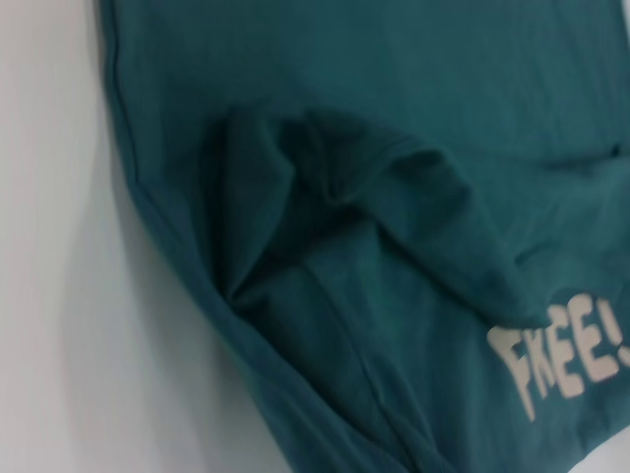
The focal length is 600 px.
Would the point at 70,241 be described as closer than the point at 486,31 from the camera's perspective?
Yes

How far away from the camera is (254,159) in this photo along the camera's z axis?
0.766 feet

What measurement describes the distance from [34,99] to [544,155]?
0.329 metres

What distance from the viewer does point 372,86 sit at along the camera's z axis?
0.303 meters

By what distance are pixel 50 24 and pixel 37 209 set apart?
59mm

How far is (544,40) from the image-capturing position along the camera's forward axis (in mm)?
434

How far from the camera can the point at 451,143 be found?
0.341 meters

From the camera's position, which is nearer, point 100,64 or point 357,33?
point 100,64

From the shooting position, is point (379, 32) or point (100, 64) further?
point (379, 32)

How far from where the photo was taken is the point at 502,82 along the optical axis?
386mm

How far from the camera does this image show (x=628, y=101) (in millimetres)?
499

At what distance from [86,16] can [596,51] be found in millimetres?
422

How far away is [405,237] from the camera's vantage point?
0.293m

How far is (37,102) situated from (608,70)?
1.497 feet

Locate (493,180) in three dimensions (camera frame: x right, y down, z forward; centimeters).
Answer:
(11.1, -3.5, 36.0)

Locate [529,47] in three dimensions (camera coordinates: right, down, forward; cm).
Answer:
(15.2, -13.2, 41.6)

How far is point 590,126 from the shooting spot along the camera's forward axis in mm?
458
